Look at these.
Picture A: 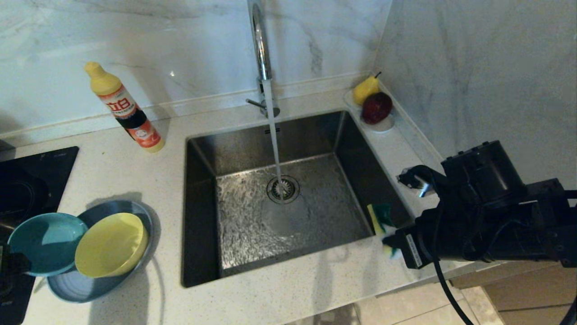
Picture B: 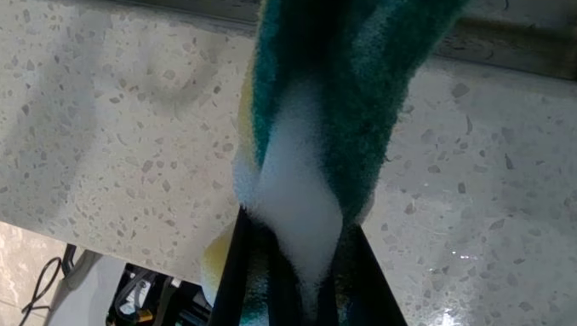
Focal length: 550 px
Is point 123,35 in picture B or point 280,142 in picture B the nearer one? Point 280,142 in picture B
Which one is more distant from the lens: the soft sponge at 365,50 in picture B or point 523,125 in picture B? Point 523,125 in picture B
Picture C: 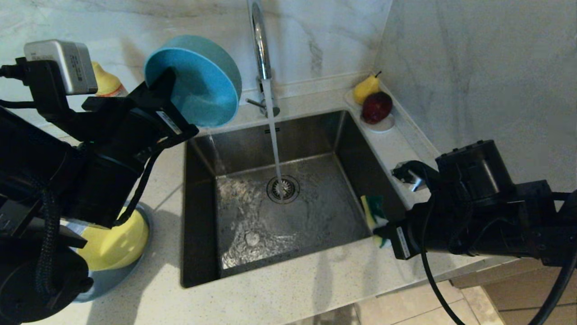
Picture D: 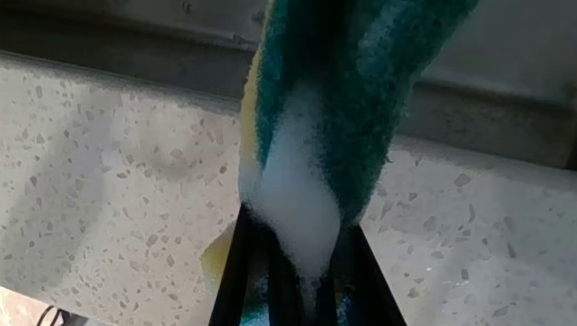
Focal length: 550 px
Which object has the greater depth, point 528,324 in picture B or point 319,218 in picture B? Point 528,324 in picture B
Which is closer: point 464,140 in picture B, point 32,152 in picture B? Point 464,140 in picture B
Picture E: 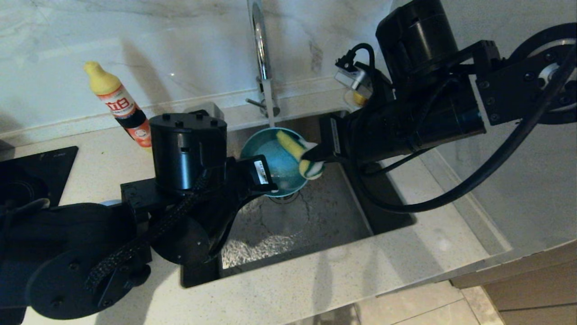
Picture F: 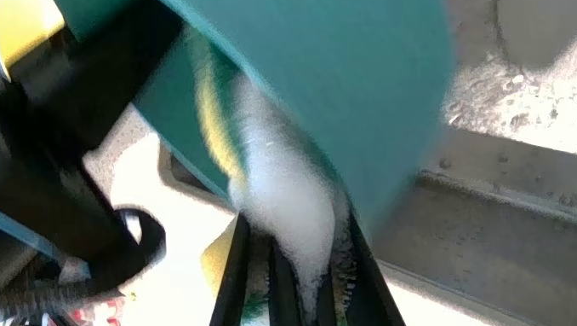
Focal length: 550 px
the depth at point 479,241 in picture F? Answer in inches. 15.6in
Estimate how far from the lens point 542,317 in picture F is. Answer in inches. 11.8in
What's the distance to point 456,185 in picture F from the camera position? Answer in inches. 19.3in
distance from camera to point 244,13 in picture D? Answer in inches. 15.2in
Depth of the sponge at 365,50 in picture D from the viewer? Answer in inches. 3.6in
